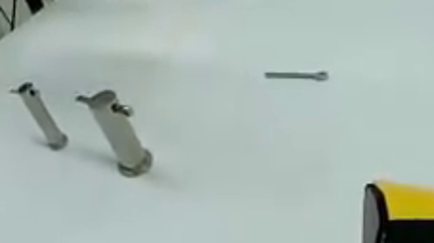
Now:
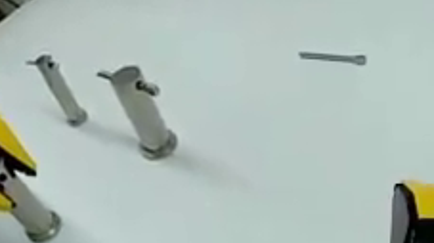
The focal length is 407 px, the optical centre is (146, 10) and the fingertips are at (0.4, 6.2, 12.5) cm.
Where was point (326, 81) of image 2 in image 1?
[292, 97]
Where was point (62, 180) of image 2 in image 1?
[44, 202]
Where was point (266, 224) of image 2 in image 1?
[238, 232]
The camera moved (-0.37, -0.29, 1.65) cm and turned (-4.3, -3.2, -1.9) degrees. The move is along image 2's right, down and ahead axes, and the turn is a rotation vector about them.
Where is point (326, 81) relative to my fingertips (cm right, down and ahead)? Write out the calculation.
Match in image 1: (292, 97)
Lens distortion: too large to triangulate
Depth ~ 26.5 cm
Right of the camera ~ 12.7 cm
Down from the camera ~ 5.0 cm
From the fingertips = (right, down, depth) - fingertips = (12.7, 5.0, 26.5) - (0.4, 6.2, 12.5) = (12.3, -1.2, 14.0) cm
If I closed now, would that point be between the fingertips? no
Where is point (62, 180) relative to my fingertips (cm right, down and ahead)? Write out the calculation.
Match in image 1: (44, 202)
Lens distortion: too large to triangulate
Depth ~ 26.5 cm
Right of the camera ~ -5.9 cm
Down from the camera ~ 12.0 cm
From the fingertips = (right, down, depth) - fingertips = (-5.9, 12.0, 26.5) - (0.4, 6.2, 12.5) = (-6.3, 5.8, 14.0) cm
If I closed now, would that point be between the fingertips? no
